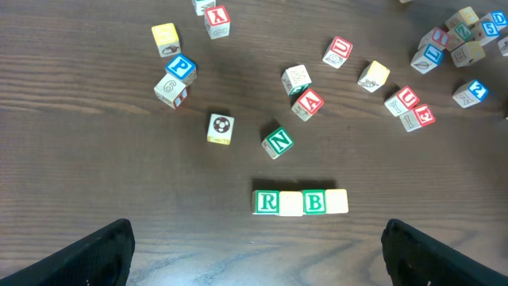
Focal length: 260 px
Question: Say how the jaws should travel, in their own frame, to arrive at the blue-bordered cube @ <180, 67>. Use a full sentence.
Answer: That's 0.099 metres to the left, 0.012 metres up and 0.277 metres forward.

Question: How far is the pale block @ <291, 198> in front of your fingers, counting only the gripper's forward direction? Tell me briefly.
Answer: 0.189 metres.

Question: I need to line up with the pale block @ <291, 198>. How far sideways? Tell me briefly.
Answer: Just about 0.046 metres to the right.

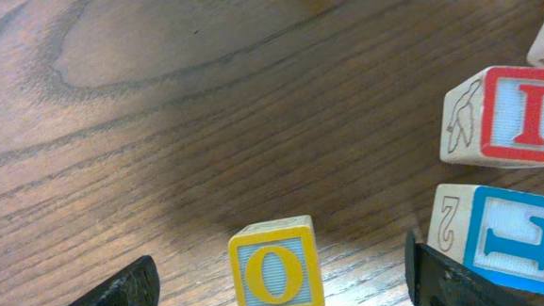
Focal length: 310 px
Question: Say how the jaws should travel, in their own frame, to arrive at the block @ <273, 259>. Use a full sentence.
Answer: That's 0.001 metres to the left, 0.001 metres up and 0.008 metres forward.

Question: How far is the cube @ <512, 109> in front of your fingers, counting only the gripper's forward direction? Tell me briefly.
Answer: 0.025 metres.

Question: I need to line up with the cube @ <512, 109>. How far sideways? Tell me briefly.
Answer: Just about 0.076 metres to the right.

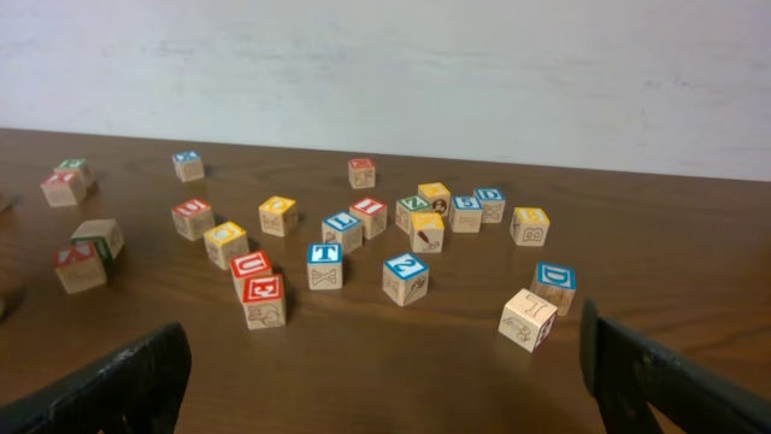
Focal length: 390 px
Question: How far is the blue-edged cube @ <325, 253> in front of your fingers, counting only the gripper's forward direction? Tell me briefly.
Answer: 0.231 metres.

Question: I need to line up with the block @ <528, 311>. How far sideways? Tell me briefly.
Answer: Just about 0.111 metres to the right.

